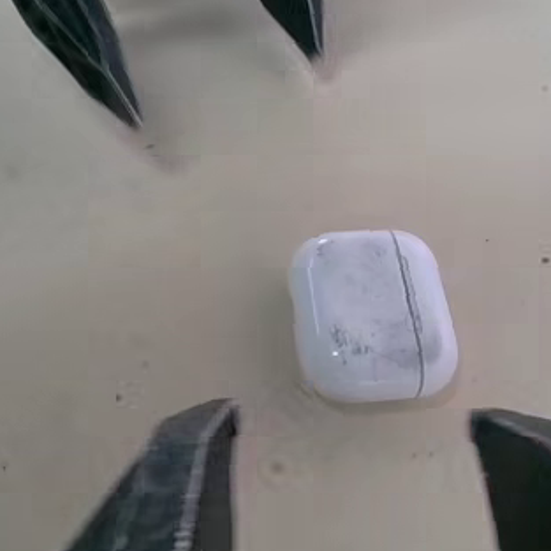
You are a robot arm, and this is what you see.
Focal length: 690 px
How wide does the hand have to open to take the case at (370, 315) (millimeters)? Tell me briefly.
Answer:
A grasp on the case at (370, 315) requires a jaw opening of about 45 mm.
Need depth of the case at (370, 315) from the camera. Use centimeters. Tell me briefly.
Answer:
Along the camera's viewing axis, the case at (370, 315) is 19.4 cm out.
